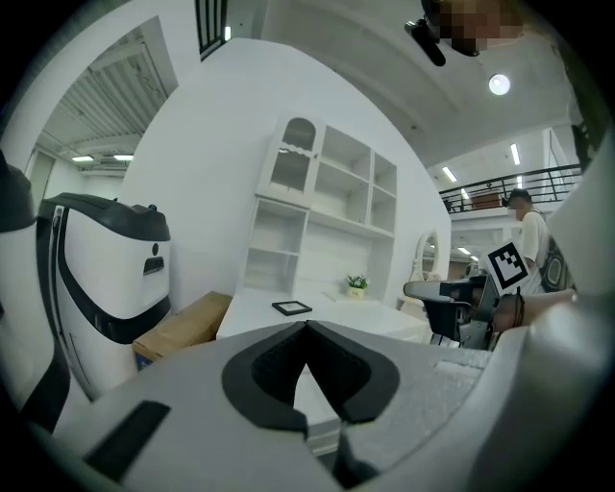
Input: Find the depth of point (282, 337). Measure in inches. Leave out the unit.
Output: 3.2
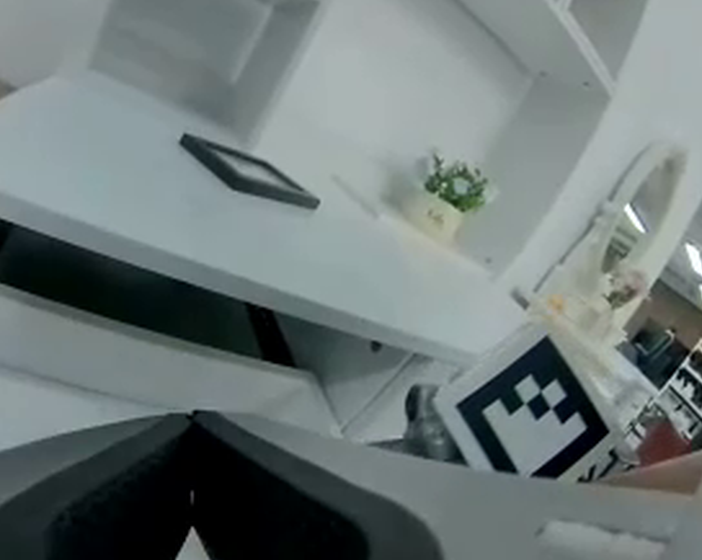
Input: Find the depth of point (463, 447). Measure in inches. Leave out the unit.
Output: 6.5
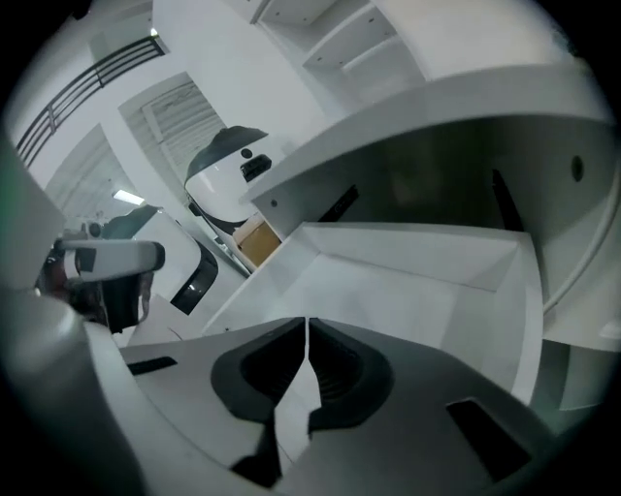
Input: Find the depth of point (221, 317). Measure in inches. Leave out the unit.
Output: 8.8
